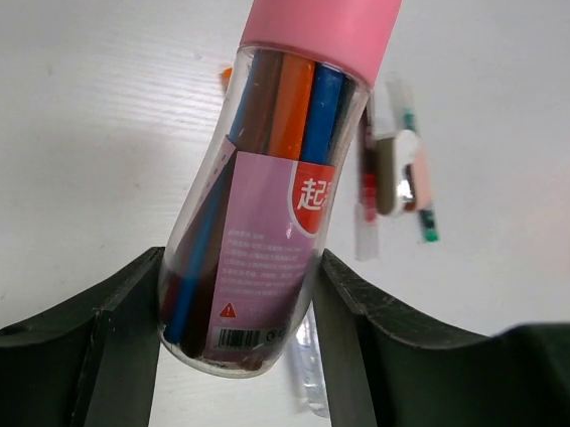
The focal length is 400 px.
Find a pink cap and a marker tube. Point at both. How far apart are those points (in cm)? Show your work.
Pink cap: at (325, 10), depth ~ 9.7 cm
Marker tube: at (274, 195), depth ~ 10.5 cm
Gap across the image ~ 4.7 cm
Depth gap = 10.5 - 9.7 = 0.8 cm
Total distance = sqrt(gap across the image**2 + depth gap**2) = sqrt(4.7**2 + 0.8**2) = 4.8 cm
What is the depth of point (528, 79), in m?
0.394
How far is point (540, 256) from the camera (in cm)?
41.3
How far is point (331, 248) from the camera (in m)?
0.301
